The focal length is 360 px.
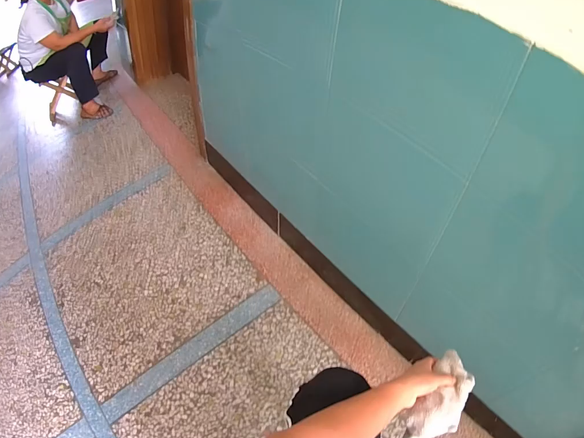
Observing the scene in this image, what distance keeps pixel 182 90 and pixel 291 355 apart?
158.8cm

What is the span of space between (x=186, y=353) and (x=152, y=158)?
91.1cm

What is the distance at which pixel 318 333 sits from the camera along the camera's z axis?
0.98 meters

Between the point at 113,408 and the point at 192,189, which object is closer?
the point at 113,408

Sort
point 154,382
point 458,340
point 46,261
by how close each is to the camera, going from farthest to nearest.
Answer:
point 46,261 > point 154,382 > point 458,340

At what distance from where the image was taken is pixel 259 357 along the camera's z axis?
943 millimetres

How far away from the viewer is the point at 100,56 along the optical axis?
1.92 m

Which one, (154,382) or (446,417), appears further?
(154,382)

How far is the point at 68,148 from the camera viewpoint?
1.61 m

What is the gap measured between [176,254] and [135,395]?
49.0 cm

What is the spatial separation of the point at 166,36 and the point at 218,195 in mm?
1204

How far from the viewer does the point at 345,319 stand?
1.00 meters

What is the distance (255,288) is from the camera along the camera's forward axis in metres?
1.09

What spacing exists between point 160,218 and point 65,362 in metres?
0.62

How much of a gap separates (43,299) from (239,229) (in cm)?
80.3

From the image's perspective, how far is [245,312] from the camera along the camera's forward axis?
1.03 metres

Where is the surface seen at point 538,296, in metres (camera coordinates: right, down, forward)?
(0.595, 0.182, 0.695)

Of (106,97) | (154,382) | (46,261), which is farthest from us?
(106,97)

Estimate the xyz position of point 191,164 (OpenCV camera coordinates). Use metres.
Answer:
(-0.429, -0.232, 1.449)

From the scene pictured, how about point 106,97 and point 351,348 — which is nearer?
point 351,348

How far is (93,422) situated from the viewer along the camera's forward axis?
793 mm

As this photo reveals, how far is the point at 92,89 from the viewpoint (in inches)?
62.66

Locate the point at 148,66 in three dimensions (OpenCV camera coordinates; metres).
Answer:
(-0.885, -0.909, 1.852)
